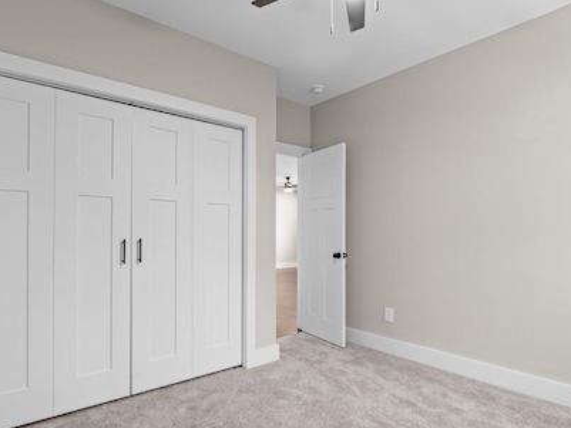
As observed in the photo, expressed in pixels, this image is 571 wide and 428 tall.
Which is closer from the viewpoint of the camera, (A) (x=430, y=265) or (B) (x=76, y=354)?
(B) (x=76, y=354)

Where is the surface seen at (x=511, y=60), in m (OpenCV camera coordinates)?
(1.67, -1.12, 2.86)

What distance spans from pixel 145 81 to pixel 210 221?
1.11 metres

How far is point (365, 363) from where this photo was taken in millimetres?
3270

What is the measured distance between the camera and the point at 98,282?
8.06 ft

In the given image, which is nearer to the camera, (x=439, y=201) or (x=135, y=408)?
(x=135, y=408)

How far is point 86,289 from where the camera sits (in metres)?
2.40

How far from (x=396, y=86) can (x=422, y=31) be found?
0.72 metres

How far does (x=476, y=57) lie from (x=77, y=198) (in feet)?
10.2

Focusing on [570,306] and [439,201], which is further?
[439,201]

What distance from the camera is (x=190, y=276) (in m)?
2.89

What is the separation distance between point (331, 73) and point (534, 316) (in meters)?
2.65

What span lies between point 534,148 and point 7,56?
340 cm

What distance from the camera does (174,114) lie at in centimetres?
290

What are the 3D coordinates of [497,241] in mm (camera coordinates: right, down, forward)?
(1624, 216, 2903)

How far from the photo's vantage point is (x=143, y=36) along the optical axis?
8.96ft

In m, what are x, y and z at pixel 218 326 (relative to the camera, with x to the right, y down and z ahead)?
(-0.55, 0.93, 3.05)

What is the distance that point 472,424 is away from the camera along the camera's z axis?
2209 mm

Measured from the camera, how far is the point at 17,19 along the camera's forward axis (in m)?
2.23

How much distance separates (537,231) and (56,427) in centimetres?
336

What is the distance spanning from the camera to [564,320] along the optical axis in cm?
254
